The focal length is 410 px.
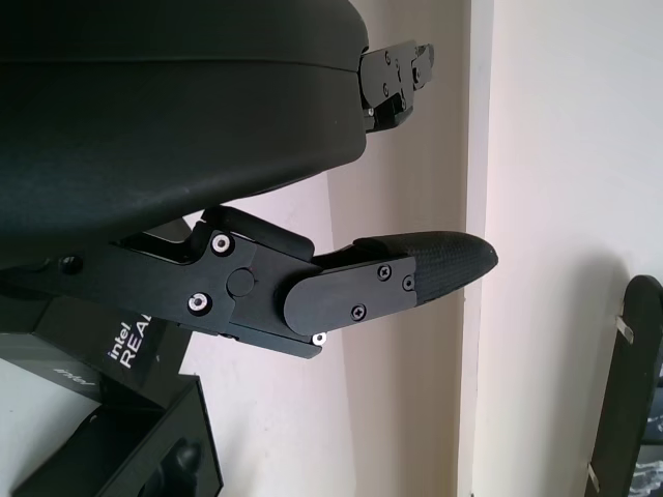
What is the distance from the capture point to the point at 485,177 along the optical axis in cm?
53.6

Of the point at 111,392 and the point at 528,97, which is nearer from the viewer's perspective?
the point at 111,392

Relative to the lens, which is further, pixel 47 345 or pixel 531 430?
pixel 531 430

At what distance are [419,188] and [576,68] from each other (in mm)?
237

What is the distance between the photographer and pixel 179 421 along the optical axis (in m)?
0.208

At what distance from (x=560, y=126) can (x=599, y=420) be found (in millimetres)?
481

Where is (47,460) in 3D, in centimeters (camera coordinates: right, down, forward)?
(-12.6, 9.6, 17.9)

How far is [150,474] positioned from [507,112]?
20.90 inches

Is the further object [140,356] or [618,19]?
[618,19]

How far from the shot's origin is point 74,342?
0.145m

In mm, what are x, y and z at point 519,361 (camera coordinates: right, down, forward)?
(301, 187, 645)

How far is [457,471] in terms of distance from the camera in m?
0.707

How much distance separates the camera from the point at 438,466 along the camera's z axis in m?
0.750

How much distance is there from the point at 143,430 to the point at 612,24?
0.607 meters

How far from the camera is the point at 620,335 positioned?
586 mm

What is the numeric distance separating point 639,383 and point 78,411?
643 millimetres

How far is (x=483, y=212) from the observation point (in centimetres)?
55.3

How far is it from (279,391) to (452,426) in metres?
0.396

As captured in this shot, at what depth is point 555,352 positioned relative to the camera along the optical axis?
628mm

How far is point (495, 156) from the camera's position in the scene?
539 mm

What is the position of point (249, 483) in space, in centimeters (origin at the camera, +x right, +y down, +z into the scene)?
(-7.7, 22.4, 37.9)

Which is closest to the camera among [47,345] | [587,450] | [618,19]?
[47,345]

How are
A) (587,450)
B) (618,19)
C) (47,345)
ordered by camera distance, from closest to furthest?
(47,345) → (618,19) → (587,450)
